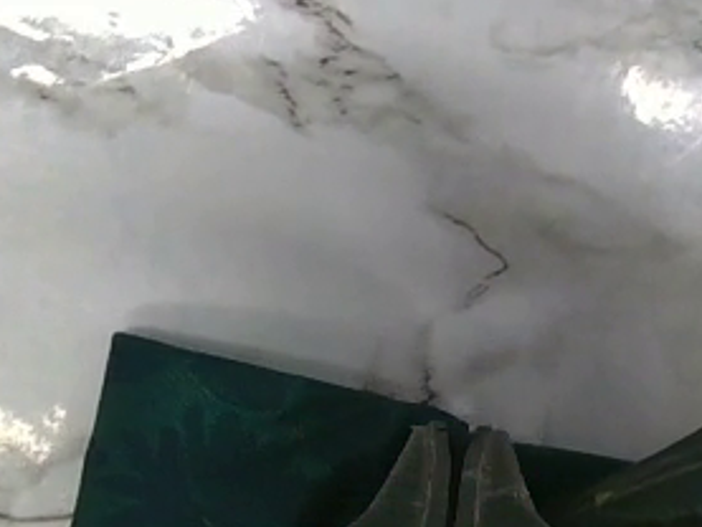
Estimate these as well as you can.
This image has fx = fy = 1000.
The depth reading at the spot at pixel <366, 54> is 164 mm.
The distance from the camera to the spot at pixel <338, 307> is 169 mm.
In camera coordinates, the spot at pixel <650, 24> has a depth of 168 mm.
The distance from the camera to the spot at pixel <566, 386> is 176 mm.
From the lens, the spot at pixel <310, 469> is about 166 mm away.
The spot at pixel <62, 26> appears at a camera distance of 158 mm.
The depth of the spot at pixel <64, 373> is 166 mm.
